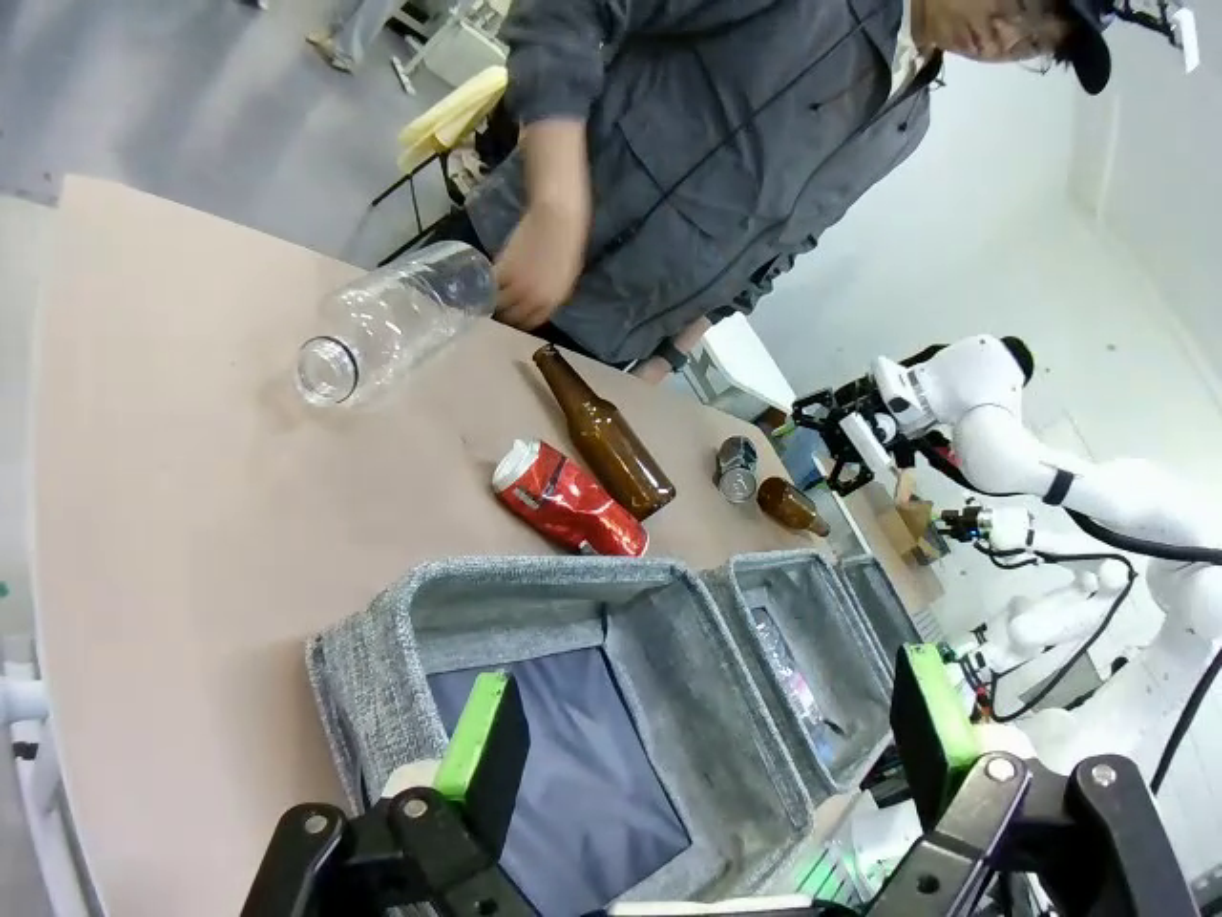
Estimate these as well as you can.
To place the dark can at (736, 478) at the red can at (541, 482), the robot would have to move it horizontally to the left in the image.
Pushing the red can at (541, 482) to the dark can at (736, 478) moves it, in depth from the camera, farther
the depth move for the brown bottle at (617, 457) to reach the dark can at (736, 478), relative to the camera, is farther
